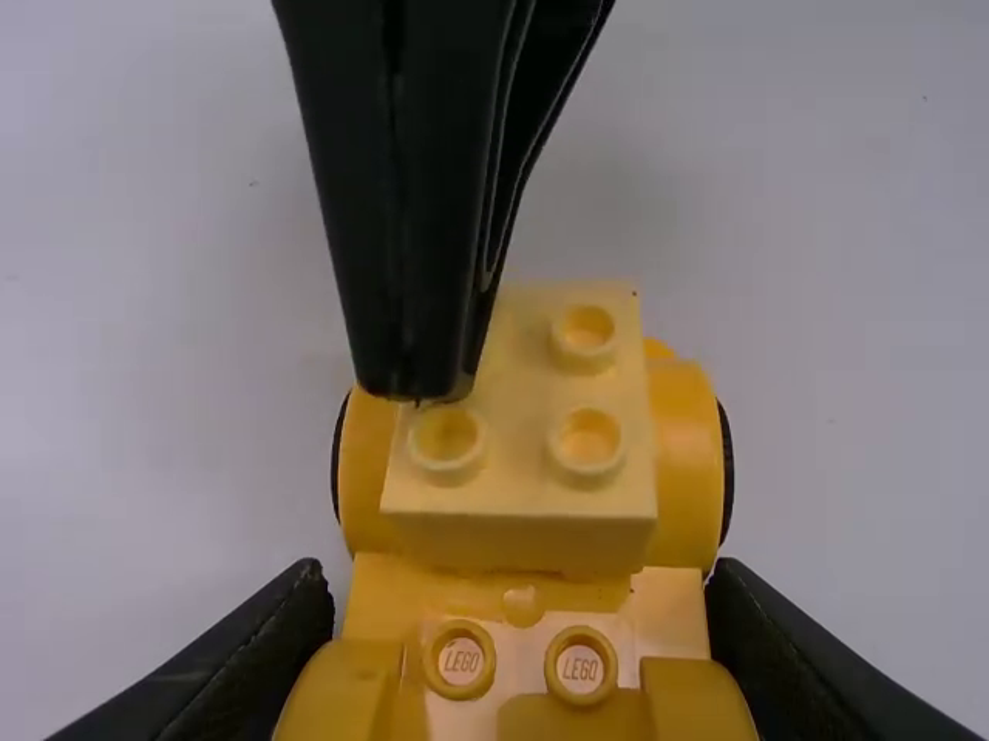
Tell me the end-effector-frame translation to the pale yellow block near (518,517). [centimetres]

0.1 right / 2.5 up / 1.1 back

